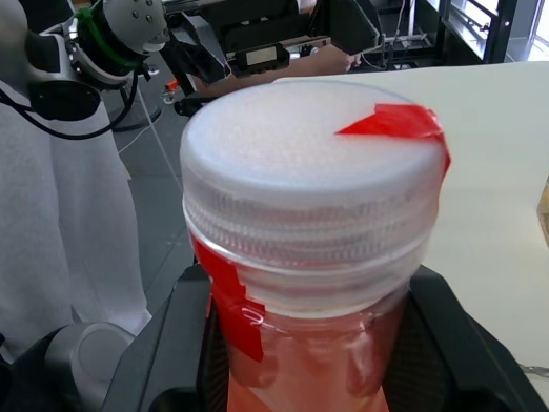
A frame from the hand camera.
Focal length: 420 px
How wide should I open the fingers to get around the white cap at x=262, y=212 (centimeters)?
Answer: Around 3.8 centimeters across.
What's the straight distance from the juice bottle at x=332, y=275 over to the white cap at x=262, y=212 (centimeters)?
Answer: That's roughly 1.3 centimeters.
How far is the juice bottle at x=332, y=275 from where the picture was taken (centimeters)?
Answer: 5.6 centimeters from the camera.
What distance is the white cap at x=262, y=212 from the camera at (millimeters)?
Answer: 53 millimeters.
